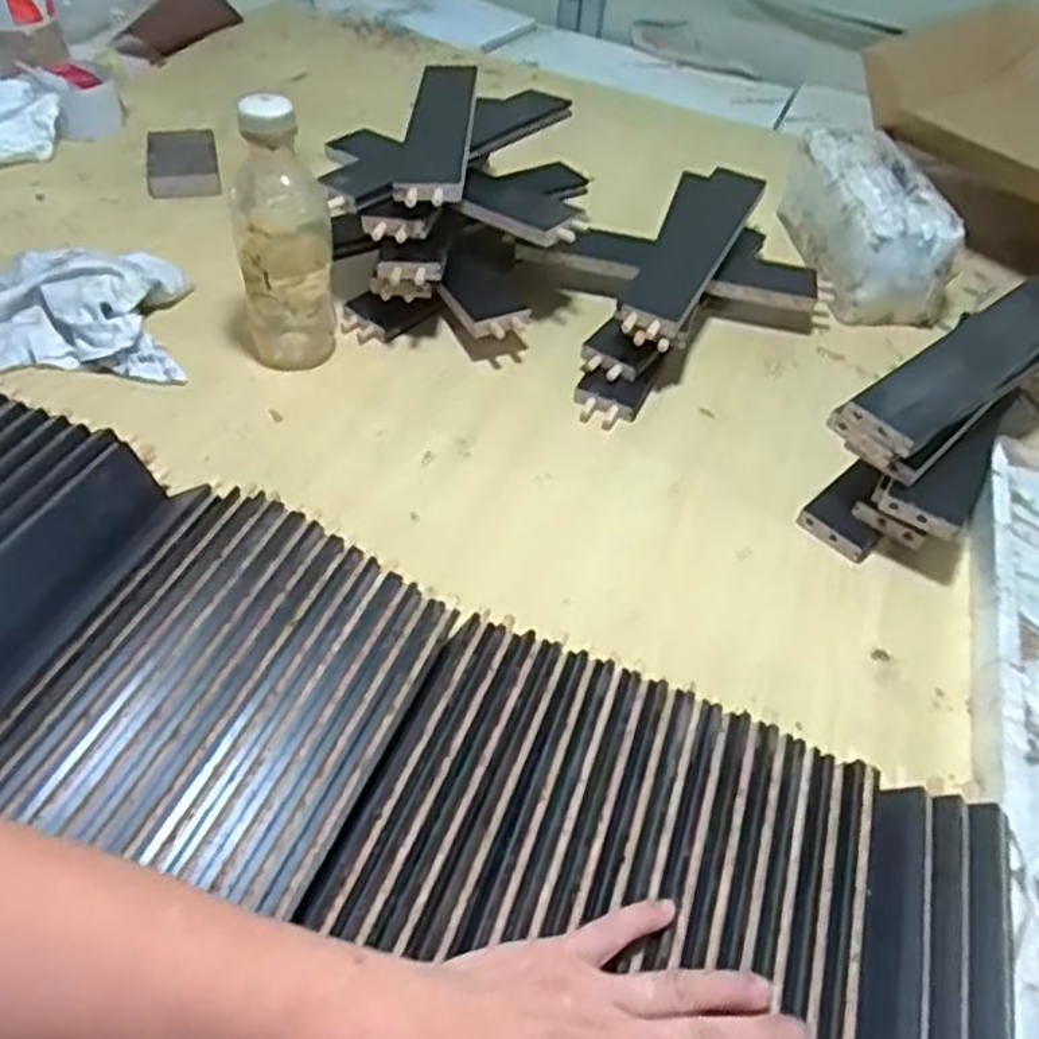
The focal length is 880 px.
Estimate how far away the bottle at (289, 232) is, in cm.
70.6
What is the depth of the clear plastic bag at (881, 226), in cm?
90.9
